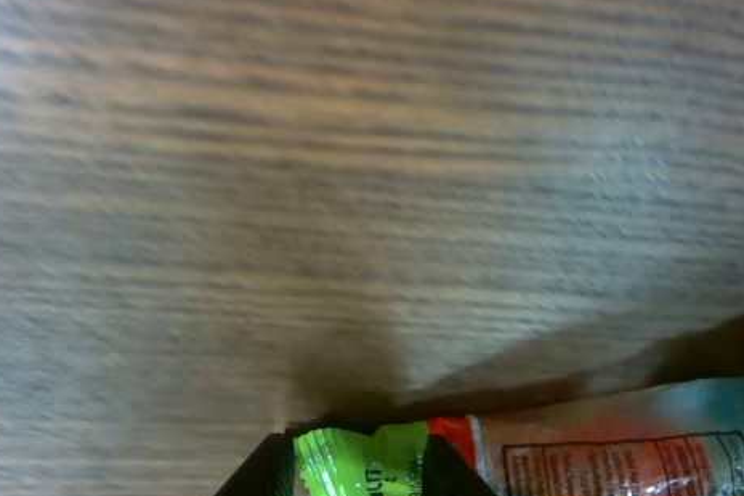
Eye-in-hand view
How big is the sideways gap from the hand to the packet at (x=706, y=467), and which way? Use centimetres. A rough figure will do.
6 centimetres to the right

